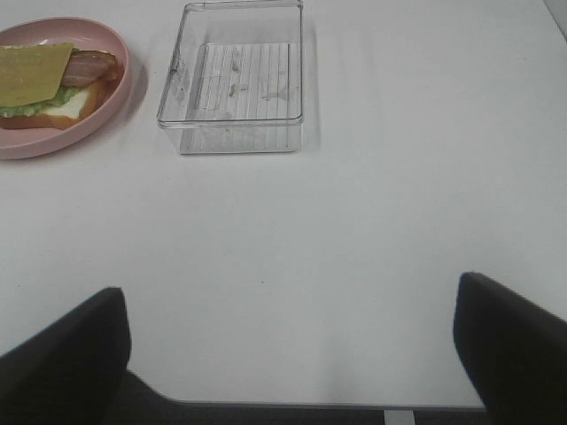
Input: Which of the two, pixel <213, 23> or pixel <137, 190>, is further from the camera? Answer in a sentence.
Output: Between pixel <213, 23> and pixel <137, 190>, the one lying at greater depth is pixel <213, 23>.
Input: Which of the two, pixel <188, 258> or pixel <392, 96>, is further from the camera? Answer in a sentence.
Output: Between pixel <188, 258> and pixel <392, 96>, the one lying at greater depth is pixel <392, 96>.
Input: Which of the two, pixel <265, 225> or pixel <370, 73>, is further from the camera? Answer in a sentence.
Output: Between pixel <265, 225> and pixel <370, 73>, the one lying at greater depth is pixel <370, 73>.
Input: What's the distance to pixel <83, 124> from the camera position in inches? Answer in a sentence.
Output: The camera depth at pixel <83, 124> is 17.0 inches.
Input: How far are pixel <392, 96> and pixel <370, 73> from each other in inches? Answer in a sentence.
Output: Pixel <392, 96> and pixel <370, 73> sit about 1.6 inches from each other.
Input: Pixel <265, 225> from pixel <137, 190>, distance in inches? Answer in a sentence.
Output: The estimated distance from pixel <137, 190> to pixel <265, 225> is 5.0 inches.
